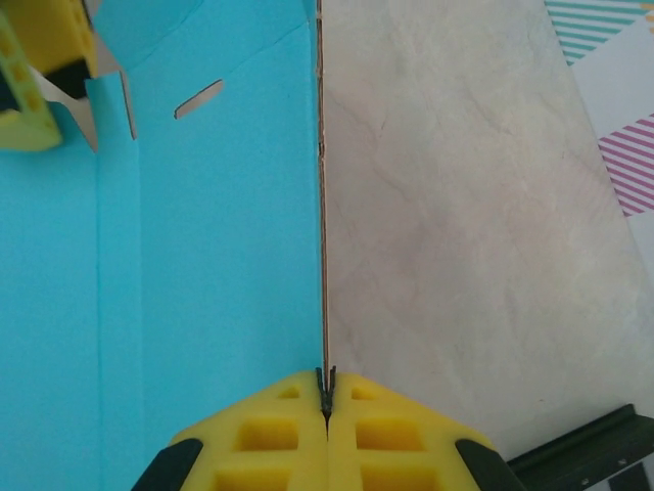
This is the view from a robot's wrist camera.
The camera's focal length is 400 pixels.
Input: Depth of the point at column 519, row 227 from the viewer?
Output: Somewhere near 36.9 cm.
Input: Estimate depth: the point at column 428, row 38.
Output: Its depth is about 38.1 cm.
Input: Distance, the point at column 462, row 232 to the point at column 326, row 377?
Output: Straight line: 29.1 cm.
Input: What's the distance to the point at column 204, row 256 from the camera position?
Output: Somewhere near 18.6 cm.
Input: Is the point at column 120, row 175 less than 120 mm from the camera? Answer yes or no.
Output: No
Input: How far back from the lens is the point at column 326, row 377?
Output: I'd estimate 8.6 cm.
